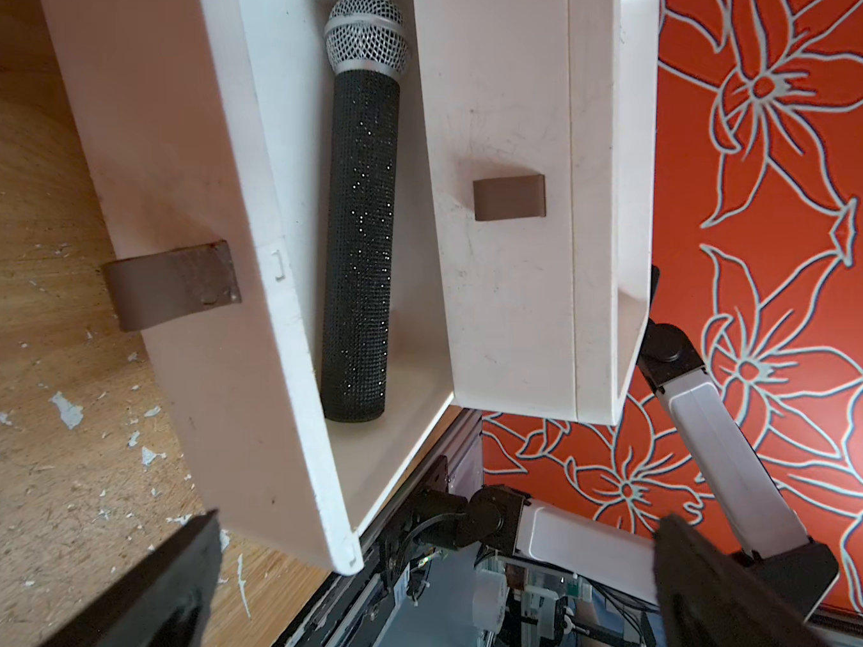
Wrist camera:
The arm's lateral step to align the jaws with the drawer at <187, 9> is 6.8 cm left.
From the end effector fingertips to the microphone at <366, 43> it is 22.9 cm.
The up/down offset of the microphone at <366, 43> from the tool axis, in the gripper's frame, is 9.5 cm up.
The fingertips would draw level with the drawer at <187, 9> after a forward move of 7.9 cm.
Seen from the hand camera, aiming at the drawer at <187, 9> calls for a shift up.
